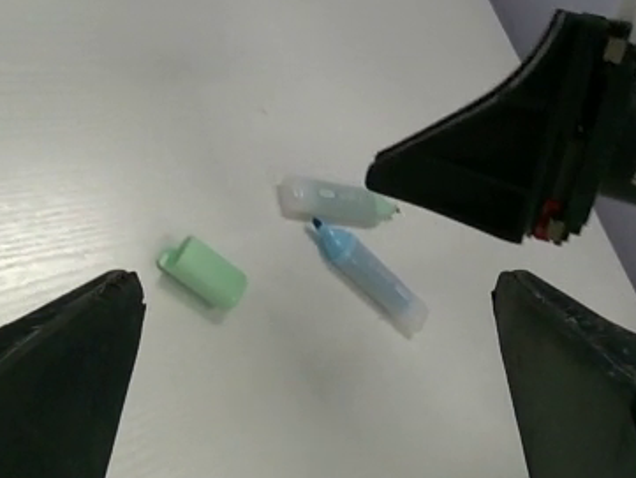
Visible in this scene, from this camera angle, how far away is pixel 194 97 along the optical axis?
16.25 inches

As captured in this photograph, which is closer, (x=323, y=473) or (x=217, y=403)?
(x=217, y=403)

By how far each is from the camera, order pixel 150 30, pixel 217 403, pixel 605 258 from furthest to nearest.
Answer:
1. pixel 605 258
2. pixel 150 30
3. pixel 217 403

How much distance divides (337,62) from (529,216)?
0.909 ft

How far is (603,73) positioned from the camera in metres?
0.256

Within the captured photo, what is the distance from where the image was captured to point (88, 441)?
12.2 cm

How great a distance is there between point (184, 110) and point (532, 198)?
0.214 metres

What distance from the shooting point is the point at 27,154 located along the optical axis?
1.079 feet

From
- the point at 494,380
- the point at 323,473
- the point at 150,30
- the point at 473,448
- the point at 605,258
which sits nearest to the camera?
the point at 323,473

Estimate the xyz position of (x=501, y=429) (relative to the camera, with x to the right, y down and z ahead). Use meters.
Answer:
(0.129, 0.134, 0.486)

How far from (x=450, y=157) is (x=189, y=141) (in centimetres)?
16.6

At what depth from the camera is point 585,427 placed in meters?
0.094

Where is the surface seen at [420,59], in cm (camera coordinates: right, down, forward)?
(9.3, -16.3, 61.4)

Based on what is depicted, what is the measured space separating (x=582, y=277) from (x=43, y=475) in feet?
2.070

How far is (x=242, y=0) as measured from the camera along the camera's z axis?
1.562 feet

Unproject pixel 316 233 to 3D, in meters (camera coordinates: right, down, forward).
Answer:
(-0.001, -0.004, 0.438)

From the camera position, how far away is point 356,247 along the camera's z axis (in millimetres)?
438

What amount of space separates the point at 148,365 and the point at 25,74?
0.156 metres

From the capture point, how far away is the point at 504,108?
0.279 meters

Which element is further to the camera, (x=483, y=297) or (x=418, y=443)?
(x=483, y=297)

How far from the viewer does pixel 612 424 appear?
0.085 m

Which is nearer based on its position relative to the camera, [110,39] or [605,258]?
[110,39]

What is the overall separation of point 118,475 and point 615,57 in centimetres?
26.4
